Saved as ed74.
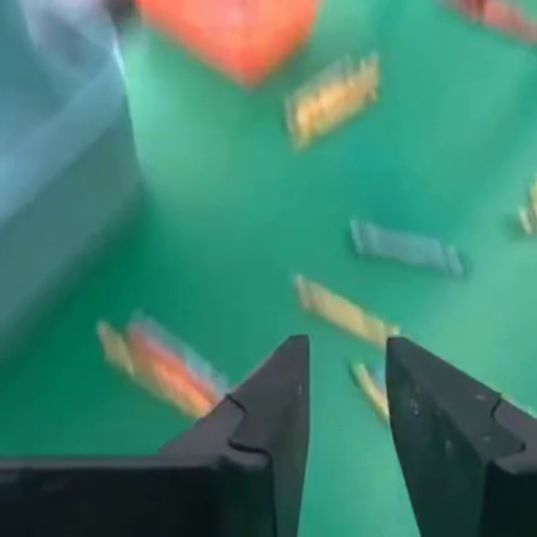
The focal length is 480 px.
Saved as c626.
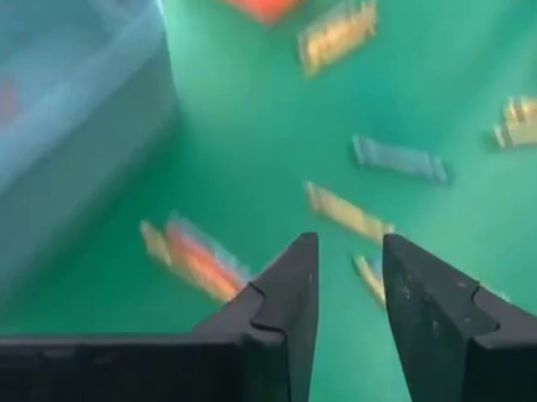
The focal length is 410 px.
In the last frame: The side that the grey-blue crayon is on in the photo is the right.
